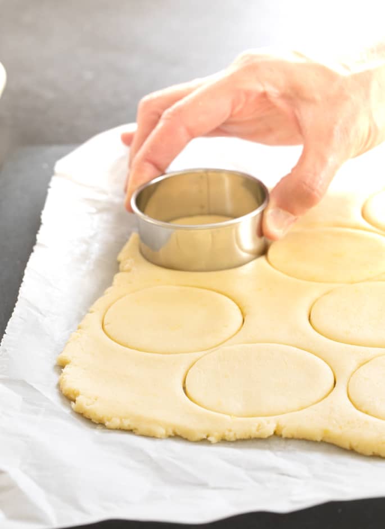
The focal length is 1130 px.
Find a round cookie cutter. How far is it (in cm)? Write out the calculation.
Location: (200, 202)
Edge pixels: (139, 222), (261, 216)
Size in the image = √((261 − 139)² + (222 − 216)²) = 122 px
Real size ≈ 7.0 cm
Depth = focal length × real size / size in the image = 1130 × 7.0 / 122 = 64.8 cm
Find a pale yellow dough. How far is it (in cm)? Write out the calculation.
Location: (172, 319)
Edge pixels: (103, 322), (242, 317)
Size in the image = √((242 − 103)² + (322 − 317)²) = 139 px
Real size ≈ 7.3 cm
Depth = focal length × real size / size in the image = 1130 × 7.3 / 139 = 59.3 cm
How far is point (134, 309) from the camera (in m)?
0.599
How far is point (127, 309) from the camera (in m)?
0.599
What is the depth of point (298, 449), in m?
0.512
